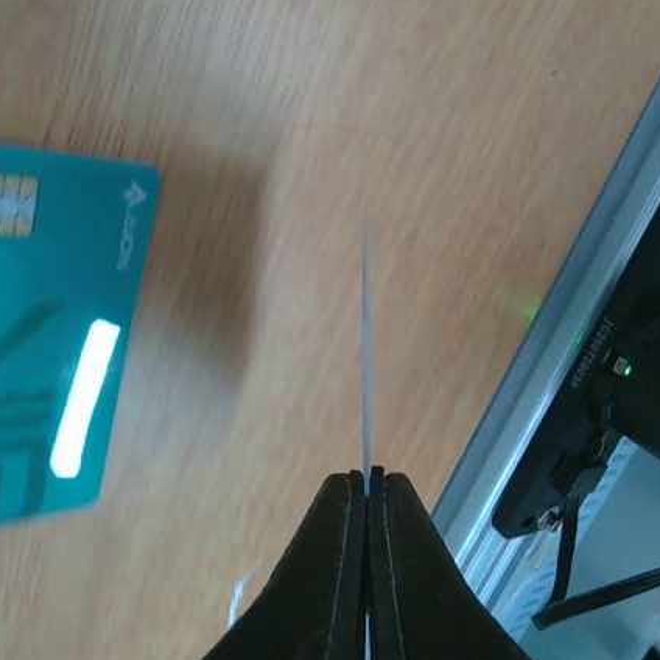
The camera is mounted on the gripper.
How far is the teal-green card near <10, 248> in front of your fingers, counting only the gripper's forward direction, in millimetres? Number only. 30
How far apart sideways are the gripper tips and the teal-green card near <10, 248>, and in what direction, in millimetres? 64 to the left
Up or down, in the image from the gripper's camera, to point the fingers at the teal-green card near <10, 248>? up
